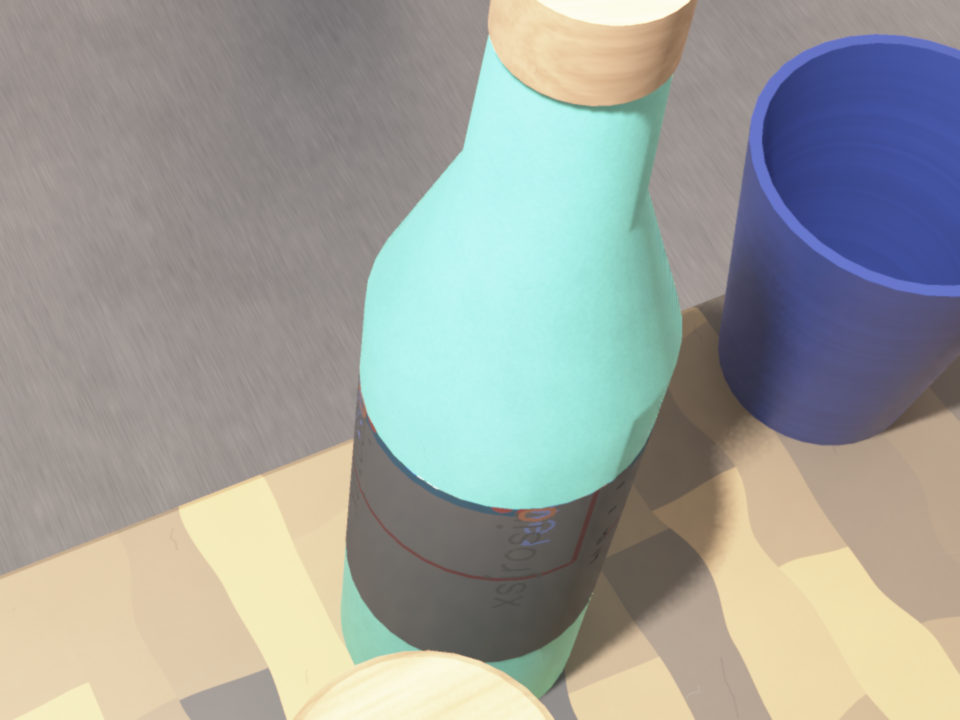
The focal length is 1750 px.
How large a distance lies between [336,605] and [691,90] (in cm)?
105.0

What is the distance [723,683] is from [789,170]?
13.6cm

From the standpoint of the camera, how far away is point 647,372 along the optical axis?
0.315 m

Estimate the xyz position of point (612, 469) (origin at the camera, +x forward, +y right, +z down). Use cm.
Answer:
(33.2, 2.5, 2.1)

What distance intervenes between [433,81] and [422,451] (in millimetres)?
1111

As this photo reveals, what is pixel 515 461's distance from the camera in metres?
0.316

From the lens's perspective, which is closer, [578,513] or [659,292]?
[659,292]

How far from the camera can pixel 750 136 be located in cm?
42.0

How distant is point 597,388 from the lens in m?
0.308

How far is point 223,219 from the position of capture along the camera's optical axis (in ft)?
4.313

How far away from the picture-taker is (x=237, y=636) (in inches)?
17.13

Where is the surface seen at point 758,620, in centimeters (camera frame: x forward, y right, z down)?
(45.2, 7.2, 6.7)

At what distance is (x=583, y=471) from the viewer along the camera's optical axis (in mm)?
325

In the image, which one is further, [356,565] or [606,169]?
[356,565]

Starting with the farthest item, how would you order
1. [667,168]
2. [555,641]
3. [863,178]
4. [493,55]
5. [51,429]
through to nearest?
[667,168] > [51,429] > [863,178] > [555,641] > [493,55]

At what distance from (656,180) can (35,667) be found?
1.007 meters

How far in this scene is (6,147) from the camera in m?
1.330
